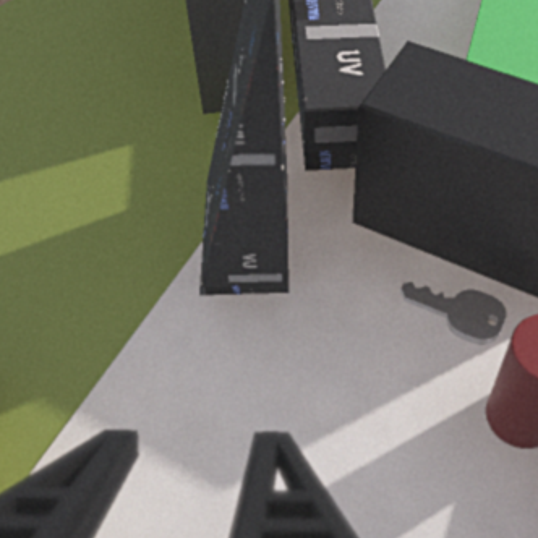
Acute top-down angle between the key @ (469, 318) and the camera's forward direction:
58 deg
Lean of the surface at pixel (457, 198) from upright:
0 deg
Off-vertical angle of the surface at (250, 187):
0 deg
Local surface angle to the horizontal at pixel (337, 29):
0 deg
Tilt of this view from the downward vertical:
36 deg
